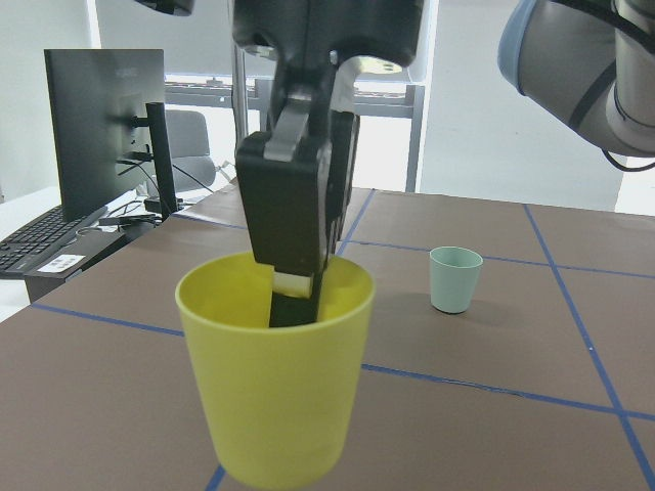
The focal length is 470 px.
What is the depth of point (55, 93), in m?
0.813
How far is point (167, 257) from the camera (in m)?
0.872
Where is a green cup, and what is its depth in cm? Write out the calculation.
Position in the image: (455, 266)
Edges: (456, 247), (456, 313)
Apparent span = 313 - 247 = 66 px
True span: about 10.5 cm
Depth = focal length * true span / apparent span = 470 * 10.5 / 66 = 74.8 cm
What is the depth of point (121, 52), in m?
1.010
